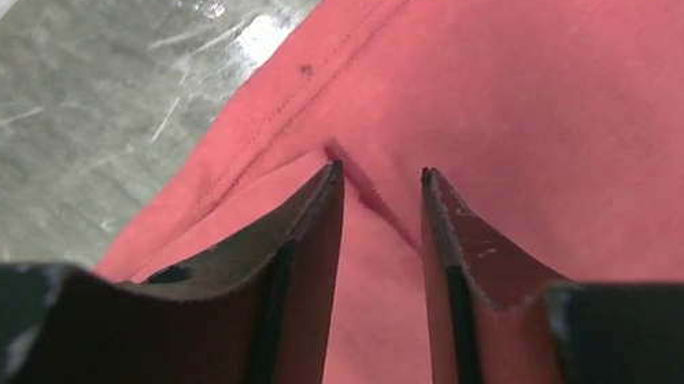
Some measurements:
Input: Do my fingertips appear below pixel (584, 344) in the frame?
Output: no
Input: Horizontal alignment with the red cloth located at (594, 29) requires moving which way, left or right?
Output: right
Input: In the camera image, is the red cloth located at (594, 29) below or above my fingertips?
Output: above
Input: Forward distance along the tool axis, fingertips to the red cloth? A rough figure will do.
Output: around 5 cm
